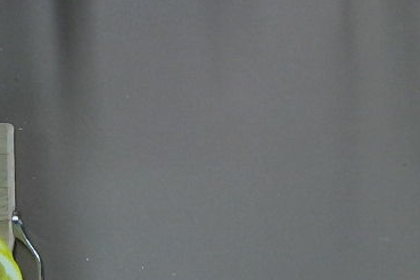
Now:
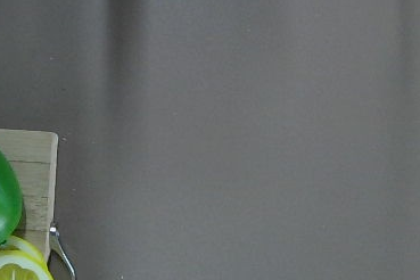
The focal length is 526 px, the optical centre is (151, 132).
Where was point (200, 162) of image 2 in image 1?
[156, 142]
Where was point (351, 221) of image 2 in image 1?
[303, 188]
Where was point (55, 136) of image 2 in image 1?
[10, 126]
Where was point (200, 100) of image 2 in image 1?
[152, 82]
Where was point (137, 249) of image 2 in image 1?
[100, 231]
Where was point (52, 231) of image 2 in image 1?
[15, 220]
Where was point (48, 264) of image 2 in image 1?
[13, 252]
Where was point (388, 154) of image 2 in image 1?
[335, 121]
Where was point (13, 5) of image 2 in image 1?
out of view
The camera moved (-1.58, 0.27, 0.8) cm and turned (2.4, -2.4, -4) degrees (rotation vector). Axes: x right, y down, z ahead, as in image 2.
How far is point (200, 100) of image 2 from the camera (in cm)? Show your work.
Same point in image 1: (152, 82)
Lens distortion: small
With the camera's turn undone = (152, 82) rotated by (-2.4, 2.4, 4) degrees = (177, 105)
Shift in x = 177 - 200 = -23 px
Pixels from centre = 177 - 151 = 26 px
Depth = (focal length * move right - pixels from centre * move ahead) / shift = (526 * (-1.58) - 26 * 0.8) / (-23) = (-831.08 - 20.8) / (-23) = -851.88 / (-23) = 37.0 cm
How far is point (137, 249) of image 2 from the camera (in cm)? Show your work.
Same point in image 1: (100, 231)
Lens distortion: small
With the camera's turn undone = (100, 231) rotated by (-2.4, 2.4, 4) degrees = (114, 251)
Shift in x = 114 - 137 = -23 px
Pixels from centre = 114 - 151 = -37 px
Depth = (focal length * move right - pixels from centre * move ahead) / shift = (526 * (-1.58) - (-37) * 0.8) / (-23) = (-831.08 - (-29.6)) / (-23) = -801.48 / (-23) = 34.8 cm
